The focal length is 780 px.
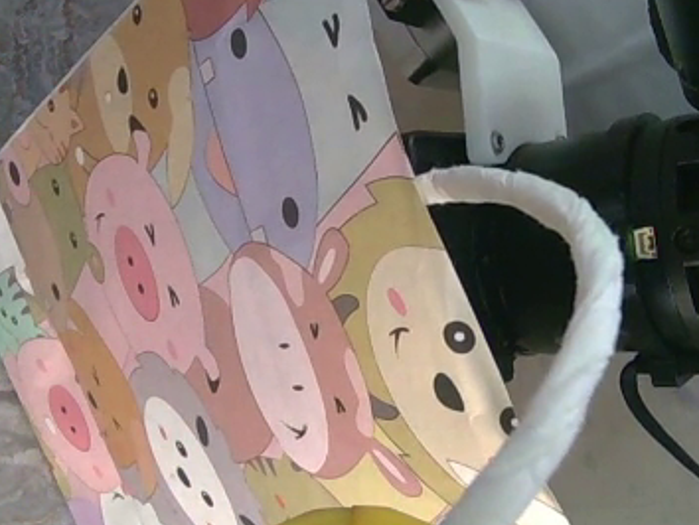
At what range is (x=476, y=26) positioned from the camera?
195mm

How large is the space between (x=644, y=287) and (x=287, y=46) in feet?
0.30

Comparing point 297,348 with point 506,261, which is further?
point 506,261

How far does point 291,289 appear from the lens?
158 millimetres

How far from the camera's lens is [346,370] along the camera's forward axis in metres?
0.15

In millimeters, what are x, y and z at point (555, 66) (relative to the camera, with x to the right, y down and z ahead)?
(57, -54, 213)

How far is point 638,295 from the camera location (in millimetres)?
172

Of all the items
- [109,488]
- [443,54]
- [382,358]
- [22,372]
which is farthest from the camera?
[22,372]

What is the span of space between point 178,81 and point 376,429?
0.09m

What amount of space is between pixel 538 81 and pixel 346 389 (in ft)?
0.34

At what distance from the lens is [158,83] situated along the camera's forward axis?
0.17m

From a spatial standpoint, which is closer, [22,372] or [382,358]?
[382,358]

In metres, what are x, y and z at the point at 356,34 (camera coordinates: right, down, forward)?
(0.001, -0.038, 0.129)

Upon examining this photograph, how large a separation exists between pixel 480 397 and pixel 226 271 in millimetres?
69

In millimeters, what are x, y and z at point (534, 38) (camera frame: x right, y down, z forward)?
(50, -60, 209)

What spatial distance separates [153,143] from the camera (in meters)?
0.18

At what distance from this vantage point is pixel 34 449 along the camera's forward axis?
1.091 ft

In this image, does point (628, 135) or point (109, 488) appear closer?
point (628, 135)

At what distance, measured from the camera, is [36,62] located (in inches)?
14.94

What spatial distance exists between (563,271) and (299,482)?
77 millimetres

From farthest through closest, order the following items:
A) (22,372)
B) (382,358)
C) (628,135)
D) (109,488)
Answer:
(22,372)
(109,488)
(628,135)
(382,358)

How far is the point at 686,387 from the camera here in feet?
0.67

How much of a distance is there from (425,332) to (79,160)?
0.12 m
